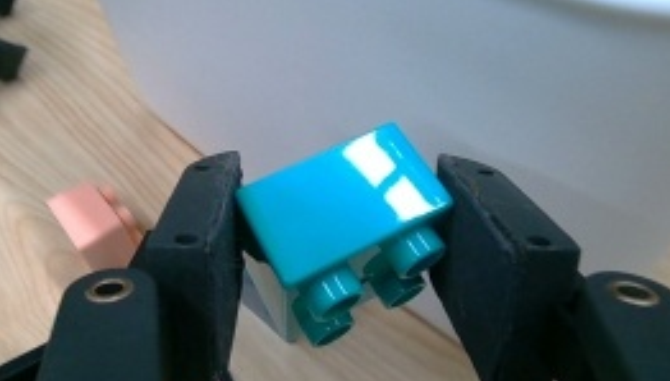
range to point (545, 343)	3.2 inches
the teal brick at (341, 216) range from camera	3.7 inches
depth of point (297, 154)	7.4 inches
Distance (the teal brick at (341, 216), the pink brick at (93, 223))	5.9 inches
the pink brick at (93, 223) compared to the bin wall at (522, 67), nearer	the bin wall
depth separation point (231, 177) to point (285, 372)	4.1 inches
